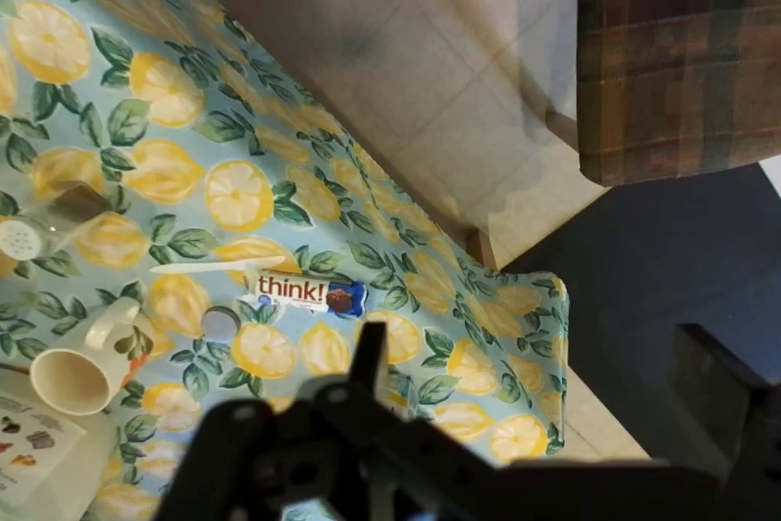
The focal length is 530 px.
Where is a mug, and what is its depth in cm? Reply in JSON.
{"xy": [115, 358], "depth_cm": 54.9}
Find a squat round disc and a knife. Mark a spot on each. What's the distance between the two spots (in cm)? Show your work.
Squat round disc: at (220, 323), depth ≈ 63.1 cm
Knife: at (216, 265), depth ≈ 60.1 cm
Offset in the image plane ≈ 7.0 cm
Depth offset = 63.1 - 60.1 = 3.0 cm
Total distance = √(offset in the image plane² + depth offset²) = √(7.0² + 3.0²) = 7.6 cm
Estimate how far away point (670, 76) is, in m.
0.79
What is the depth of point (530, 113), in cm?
126.3
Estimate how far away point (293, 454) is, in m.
0.09
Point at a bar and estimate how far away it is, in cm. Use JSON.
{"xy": [310, 293], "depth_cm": 59.2}
